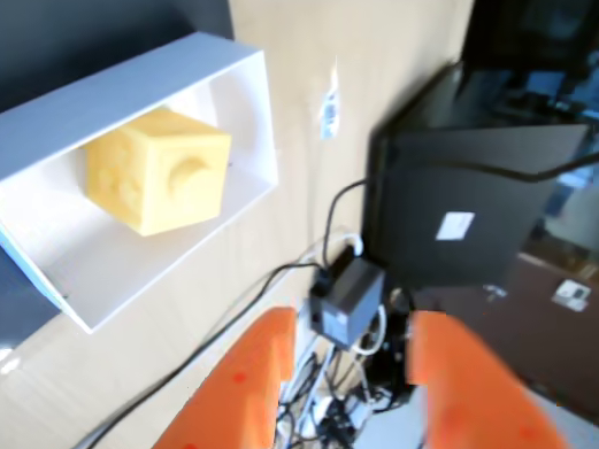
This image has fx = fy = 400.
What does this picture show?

It shows a wrist or gripper camera's view of a yellow block in an open white box on a light wooden surface, with cables and dark equipment nearby.

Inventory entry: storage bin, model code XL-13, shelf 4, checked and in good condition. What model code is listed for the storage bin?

The storage bin's model code is XL-13.

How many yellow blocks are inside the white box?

Just one.

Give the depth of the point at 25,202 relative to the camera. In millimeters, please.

179 millimetres

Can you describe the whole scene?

An open white container holding a yellow block with raised shapes on its faces sits on a light wooden surface. To the right there are black and white cables and large dark objects, some of them blurry. The orange tips of what looks like a gripper reach in from the bottom edge.

